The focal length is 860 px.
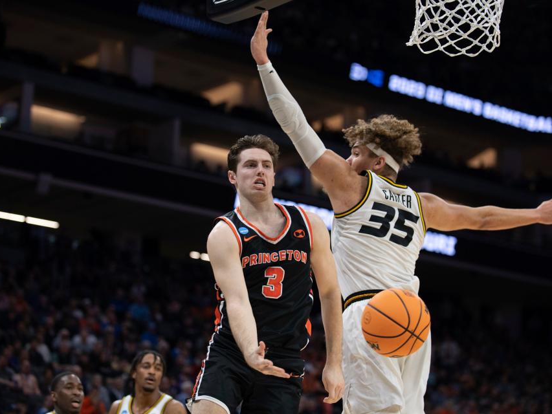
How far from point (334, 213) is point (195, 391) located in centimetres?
175

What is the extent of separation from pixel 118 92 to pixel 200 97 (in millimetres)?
3197

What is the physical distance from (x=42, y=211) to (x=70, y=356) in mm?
12530

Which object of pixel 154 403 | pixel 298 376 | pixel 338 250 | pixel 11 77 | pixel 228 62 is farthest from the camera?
pixel 228 62

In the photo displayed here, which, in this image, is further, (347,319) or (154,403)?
(154,403)

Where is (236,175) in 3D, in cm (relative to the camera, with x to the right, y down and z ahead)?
(-24, -19, 520)

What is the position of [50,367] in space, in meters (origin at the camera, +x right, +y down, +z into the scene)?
(-3.97, 2.82, 15.20)

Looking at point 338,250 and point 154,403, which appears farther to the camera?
point 154,403

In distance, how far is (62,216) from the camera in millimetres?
28243

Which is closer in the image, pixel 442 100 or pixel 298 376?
pixel 298 376

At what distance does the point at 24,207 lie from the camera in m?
27.3

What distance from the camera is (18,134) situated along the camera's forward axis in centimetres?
2320

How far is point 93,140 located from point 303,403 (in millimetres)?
12915

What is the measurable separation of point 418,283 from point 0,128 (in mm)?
19053

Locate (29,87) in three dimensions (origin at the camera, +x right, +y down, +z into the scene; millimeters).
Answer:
(-7437, -3602, 26106)

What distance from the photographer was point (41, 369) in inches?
603

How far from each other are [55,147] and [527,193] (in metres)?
20.8

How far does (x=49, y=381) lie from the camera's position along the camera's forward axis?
48.1 ft

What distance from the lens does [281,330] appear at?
4.95 metres

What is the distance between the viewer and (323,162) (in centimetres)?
568

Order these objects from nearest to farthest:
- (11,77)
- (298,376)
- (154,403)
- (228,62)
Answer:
(298,376) < (154,403) < (11,77) < (228,62)

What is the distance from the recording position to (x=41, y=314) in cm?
1868

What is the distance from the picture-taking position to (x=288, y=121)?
550cm
